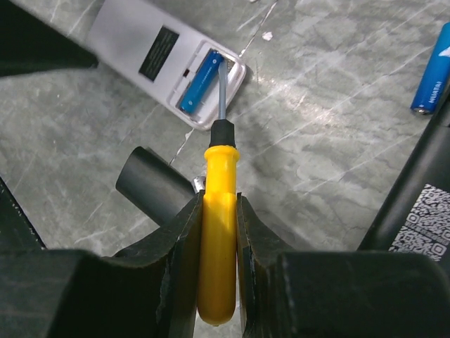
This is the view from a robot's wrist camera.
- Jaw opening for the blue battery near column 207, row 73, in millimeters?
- ~11 millimeters
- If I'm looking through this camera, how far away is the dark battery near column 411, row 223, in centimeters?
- ~12.6 centimeters
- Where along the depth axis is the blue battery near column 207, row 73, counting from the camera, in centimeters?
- ~17.7 centimeters
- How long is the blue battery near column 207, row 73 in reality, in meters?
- ~0.043 meters
